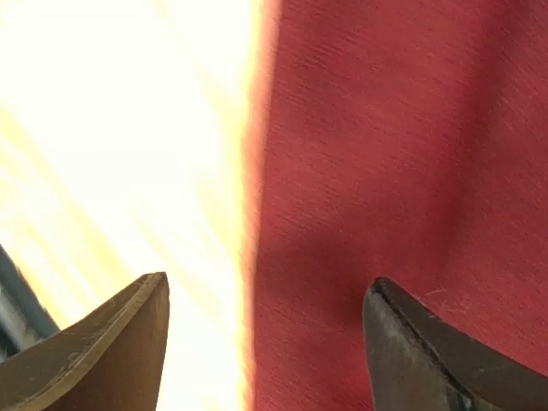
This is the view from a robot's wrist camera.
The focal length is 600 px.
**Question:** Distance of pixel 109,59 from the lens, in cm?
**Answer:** 19.2 cm, roughly.

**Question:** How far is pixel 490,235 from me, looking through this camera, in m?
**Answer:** 0.165 m.

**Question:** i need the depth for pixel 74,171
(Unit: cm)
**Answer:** 21.2 cm, roughly.

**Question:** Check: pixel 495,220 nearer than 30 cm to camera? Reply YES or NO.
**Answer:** YES

